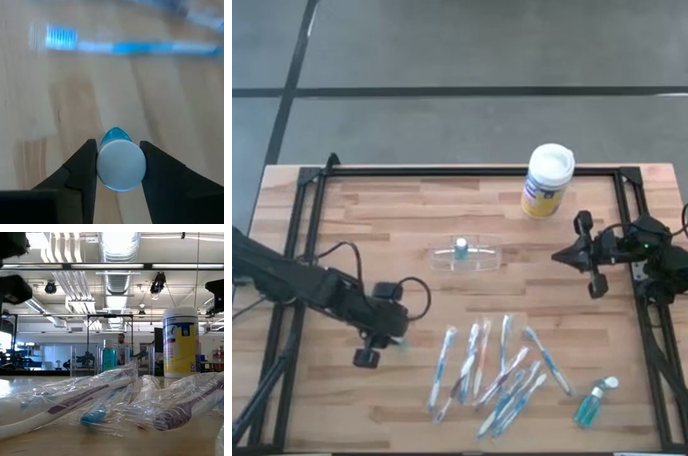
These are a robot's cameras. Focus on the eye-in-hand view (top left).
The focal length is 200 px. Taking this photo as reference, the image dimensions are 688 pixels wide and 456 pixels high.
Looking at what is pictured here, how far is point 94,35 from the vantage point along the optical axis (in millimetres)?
202

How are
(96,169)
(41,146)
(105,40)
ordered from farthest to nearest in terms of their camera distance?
1. (105,40)
2. (41,146)
3. (96,169)

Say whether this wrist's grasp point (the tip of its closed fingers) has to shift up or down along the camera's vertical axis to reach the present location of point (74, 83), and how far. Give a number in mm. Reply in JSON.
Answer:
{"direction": "up", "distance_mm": 47}

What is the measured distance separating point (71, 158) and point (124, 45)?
151mm

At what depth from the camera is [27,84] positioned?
18.6cm

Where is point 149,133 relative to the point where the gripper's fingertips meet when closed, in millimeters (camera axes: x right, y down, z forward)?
(32, 0, 86)

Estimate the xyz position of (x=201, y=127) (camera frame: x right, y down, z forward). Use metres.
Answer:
(0.089, 0.016, 0.204)

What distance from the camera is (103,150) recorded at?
8.7 cm

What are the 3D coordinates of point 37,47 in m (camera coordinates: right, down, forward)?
(-0.073, -0.063, 0.192)

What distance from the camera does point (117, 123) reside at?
0.19 m

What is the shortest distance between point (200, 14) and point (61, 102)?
17.3 cm

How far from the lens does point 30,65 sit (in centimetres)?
18.9

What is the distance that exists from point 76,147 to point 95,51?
95mm

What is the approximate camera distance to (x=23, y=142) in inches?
6.99

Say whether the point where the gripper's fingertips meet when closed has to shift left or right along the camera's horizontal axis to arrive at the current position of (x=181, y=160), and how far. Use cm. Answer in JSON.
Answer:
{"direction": "right", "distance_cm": 6.4}

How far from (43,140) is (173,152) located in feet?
0.40

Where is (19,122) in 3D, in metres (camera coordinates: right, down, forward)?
(-0.085, 0.009, 0.180)

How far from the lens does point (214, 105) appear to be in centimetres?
21.0

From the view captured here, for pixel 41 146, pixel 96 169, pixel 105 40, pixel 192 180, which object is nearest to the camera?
pixel 192 180

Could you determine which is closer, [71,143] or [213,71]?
[71,143]

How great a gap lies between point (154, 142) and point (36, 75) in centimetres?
12.9

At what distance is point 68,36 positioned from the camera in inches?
7.40

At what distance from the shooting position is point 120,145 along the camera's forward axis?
0.288 feet

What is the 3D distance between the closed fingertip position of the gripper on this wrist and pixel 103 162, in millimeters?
24

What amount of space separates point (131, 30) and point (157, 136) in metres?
0.11

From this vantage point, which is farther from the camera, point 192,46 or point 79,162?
point 192,46

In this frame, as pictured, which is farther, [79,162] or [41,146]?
[41,146]
